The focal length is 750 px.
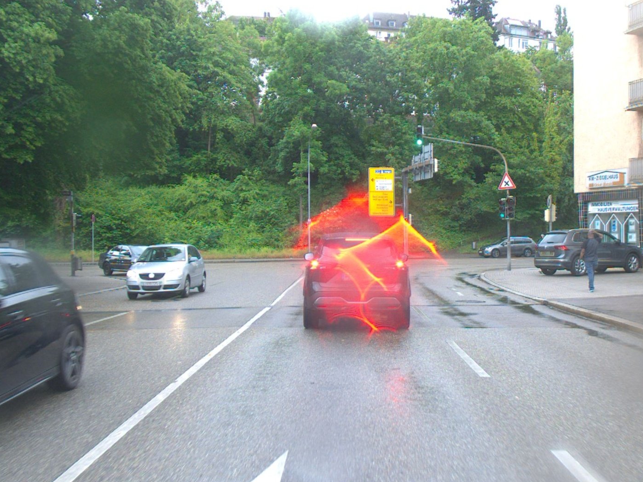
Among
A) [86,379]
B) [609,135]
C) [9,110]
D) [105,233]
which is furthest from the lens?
[105,233]

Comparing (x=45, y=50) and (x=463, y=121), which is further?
(x=463, y=121)

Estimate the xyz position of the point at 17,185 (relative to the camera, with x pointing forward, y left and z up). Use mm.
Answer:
(26432, 10476, 1828)

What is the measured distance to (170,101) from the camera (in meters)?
25.0

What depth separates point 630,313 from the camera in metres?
14.3

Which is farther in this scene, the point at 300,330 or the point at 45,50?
the point at 45,50

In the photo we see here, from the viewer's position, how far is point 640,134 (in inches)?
1130

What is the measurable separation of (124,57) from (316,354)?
1663 centimetres

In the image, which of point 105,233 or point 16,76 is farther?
point 105,233

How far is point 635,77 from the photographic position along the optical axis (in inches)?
1140

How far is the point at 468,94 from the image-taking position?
6365 centimetres

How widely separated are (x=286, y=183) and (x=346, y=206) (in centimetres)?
952

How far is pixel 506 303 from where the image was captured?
59.2 ft

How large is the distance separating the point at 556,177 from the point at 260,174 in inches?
987

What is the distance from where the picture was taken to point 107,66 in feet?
77.5

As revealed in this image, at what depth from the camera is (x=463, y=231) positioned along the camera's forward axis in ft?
212

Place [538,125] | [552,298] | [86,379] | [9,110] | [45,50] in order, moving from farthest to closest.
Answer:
[538,125]
[9,110]
[45,50]
[552,298]
[86,379]

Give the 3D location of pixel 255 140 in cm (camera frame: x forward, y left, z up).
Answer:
(7232, 636, 922)

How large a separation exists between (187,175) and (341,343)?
52.5 meters

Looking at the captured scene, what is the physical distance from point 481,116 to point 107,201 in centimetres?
3173

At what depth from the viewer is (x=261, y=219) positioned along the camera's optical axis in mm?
61749

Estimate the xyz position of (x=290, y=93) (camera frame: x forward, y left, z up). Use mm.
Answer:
(58261, 2406, 11009)

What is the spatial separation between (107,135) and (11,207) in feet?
17.0
